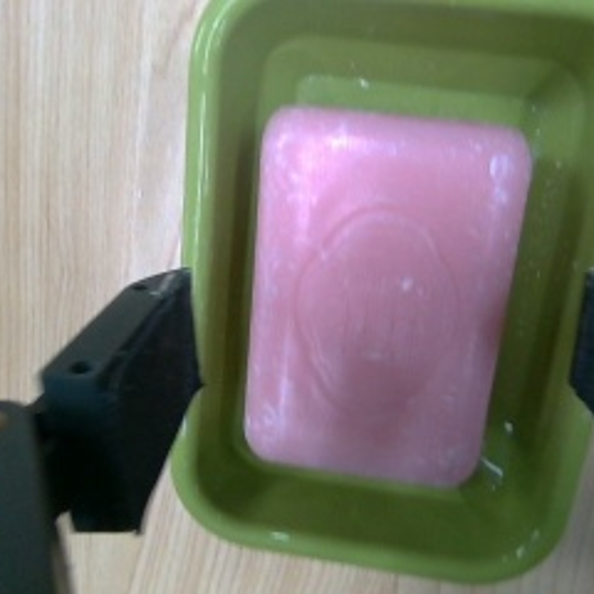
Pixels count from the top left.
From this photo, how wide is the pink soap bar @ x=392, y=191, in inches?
Somewhere near 2.1 inches.
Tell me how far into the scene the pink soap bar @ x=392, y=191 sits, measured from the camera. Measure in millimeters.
Close to 107 millimeters.
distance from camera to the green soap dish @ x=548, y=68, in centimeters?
That's 11.7 centimeters.
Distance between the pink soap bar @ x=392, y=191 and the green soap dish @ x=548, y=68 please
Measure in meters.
Around 0.047 meters.
